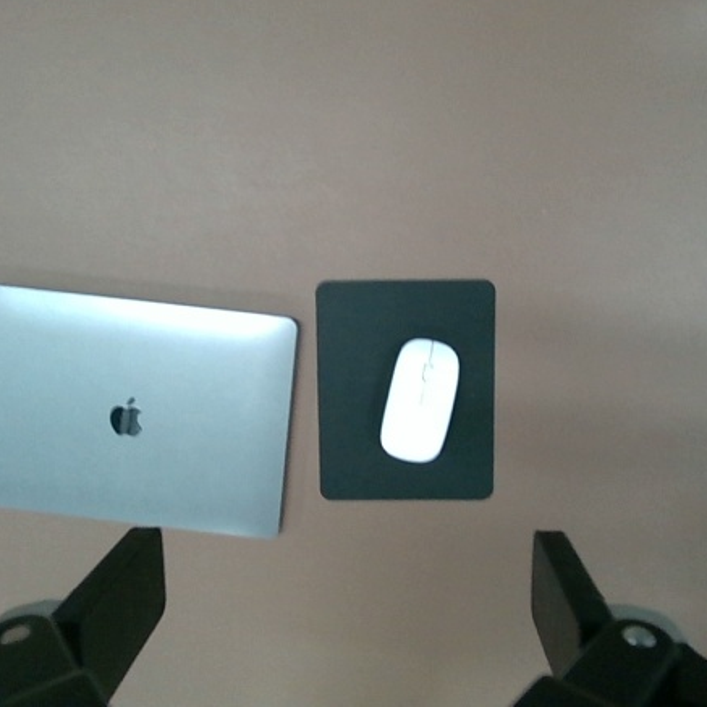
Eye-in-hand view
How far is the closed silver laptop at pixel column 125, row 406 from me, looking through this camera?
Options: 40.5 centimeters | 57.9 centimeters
57.9 centimeters
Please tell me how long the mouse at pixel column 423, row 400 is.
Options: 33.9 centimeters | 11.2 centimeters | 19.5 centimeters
11.2 centimeters
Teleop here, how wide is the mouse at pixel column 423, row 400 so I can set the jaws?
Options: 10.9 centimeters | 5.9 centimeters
5.9 centimeters
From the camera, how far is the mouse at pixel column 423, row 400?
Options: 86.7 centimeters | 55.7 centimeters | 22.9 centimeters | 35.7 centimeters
55.7 centimeters
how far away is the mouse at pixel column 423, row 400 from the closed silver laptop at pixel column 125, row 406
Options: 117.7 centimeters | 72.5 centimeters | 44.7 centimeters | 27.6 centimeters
27.6 centimeters
